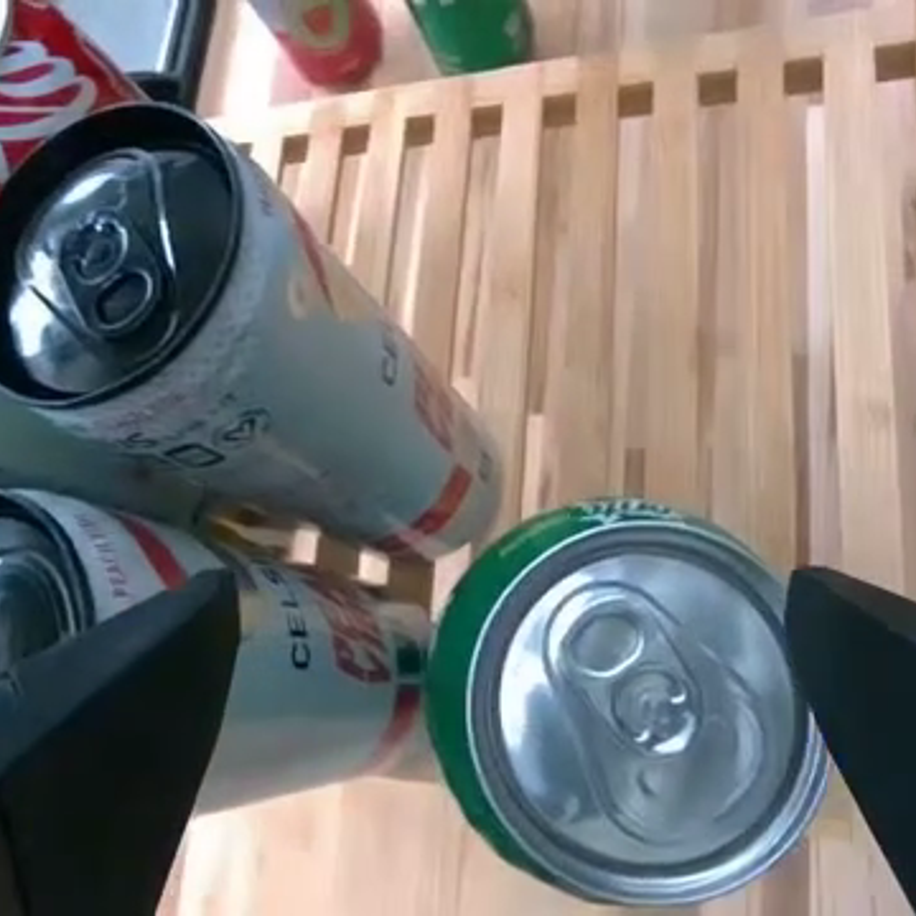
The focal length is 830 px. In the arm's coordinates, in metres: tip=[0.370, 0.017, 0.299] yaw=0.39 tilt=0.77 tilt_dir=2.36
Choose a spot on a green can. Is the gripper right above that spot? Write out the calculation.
Green can: at (629, 713)
Spot straight below the gripper: (548, 624)
Gap right in the picture ~ 0.010 m
Gap up in the picture ~ -0.013 m
Picture right, in the arm's axes = (cos(yaw), sin(yaw)) = (cos(0.39), sin(0.39)) = (0.925, 0.380)
Picture up, in the arm's axes = (-sin(yaw), cos(yaw)) = (-0.380, 0.925)
Move = gap right * picture right + gap up * picture up = 0.010 * (0.925, 0.380) + (-0.013) * (-0.380, 0.925) = (0.014, -0.008) m
Goal = tip + move = (0.370, 0.017) + (0.014, -0.008) = (0.384, 0.009) m
Distance to move = sqrt(0.014**2 + (-0.008)**2) = 0.016 m
Lined up (within 0.02 m)? 0.016 < 0.02, so yes
